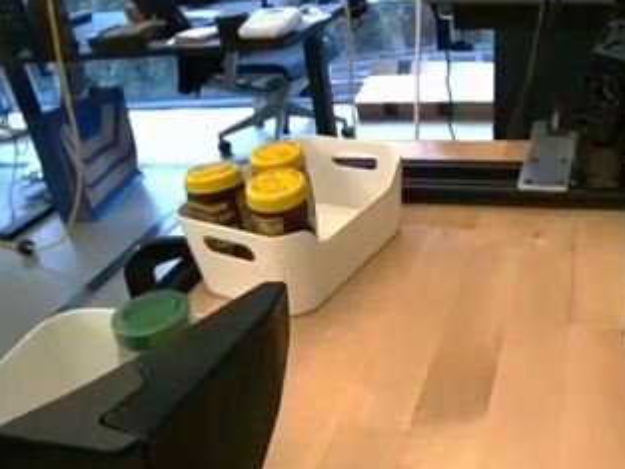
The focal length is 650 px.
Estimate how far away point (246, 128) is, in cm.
335.1
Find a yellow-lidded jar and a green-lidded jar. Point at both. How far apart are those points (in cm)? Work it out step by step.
Yellow-lidded jar: at (280, 208), depth: about 50.3 cm
Green-lidded jar: at (150, 318), depth: about 36.0 cm
Gap across the image: about 7.8 cm
Depth gap = 50.3 - 36.0 = 14.3 cm
Distance = sqrt(gap across the image^2 + depth gap^2) = sqrt(7.8^2 + 14.3^2) = 16.3 cm
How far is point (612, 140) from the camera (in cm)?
62.6
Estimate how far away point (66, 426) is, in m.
0.060
